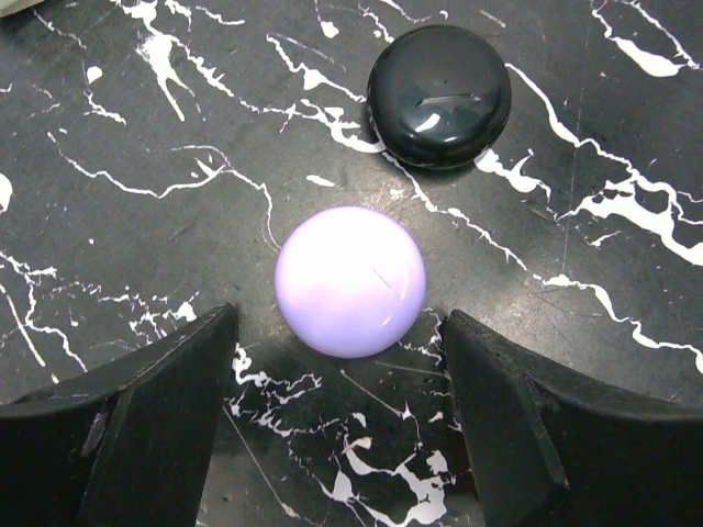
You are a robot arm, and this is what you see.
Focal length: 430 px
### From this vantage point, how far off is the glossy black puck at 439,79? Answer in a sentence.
The depth of the glossy black puck at 439,79 is 138mm.

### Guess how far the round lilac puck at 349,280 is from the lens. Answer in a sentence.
The round lilac puck at 349,280 lies at roughly 133mm from the camera.

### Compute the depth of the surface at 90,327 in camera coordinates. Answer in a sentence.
From the viewpoint of this photo, the surface at 90,327 is 152mm away.

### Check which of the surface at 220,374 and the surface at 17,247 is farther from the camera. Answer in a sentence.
In this photo, of the surface at 220,374 and the surface at 17,247, the more distant one is the surface at 17,247.

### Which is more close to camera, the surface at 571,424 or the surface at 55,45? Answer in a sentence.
Checking the surface at 571,424 against the surface at 55,45, the one with less depth is the surface at 571,424.

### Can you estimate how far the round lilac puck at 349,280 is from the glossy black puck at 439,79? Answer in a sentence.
The real-world distance between the glossy black puck at 439,79 and the round lilac puck at 349,280 is approximately 71mm.

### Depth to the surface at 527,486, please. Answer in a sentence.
The range from the camera to the surface at 527,486 is 82mm.

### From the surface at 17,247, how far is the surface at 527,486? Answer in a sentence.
The estimated distance from the surface at 527,486 to the surface at 17,247 is 177mm.

